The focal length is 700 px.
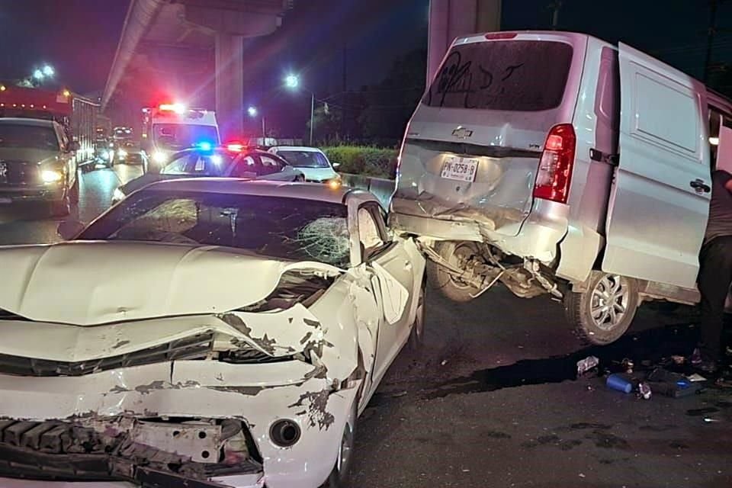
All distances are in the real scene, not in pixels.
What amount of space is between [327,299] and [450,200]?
91.2 inches

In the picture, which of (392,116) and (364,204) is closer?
(364,204)

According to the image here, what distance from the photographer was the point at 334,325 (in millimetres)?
3193

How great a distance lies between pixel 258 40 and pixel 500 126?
130 feet

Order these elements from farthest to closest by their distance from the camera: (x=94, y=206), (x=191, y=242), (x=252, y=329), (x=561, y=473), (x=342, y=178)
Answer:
(x=342, y=178), (x=94, y=206), (x=191, y=242), (x=561, y=473), (x=252, y=329)

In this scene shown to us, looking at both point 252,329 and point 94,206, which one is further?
point 94,206

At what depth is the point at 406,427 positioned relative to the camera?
14.3 feet

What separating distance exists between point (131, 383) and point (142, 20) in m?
37.9

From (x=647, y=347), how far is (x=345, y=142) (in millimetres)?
33653

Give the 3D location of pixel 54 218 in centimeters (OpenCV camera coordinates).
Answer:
(-592, -49, 1324)

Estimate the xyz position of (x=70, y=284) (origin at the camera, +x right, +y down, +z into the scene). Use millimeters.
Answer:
(-1372, 186, 3232)

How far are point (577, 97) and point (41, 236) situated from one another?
880 centimetres

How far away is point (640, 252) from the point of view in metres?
5.56

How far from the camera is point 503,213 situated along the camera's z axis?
5.10 meters

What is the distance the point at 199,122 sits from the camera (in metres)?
24.9

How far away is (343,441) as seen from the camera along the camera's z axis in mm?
3396

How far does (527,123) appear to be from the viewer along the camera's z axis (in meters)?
5.13

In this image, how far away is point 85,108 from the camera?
26.8 metres

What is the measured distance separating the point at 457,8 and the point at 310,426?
1124 cm

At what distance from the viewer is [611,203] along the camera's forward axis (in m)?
5.21

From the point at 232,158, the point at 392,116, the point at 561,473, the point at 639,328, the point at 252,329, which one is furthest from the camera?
the point at 392,116

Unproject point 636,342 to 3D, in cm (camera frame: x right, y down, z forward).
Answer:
(244, 89, 628)

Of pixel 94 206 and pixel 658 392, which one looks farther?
pixel 94 206
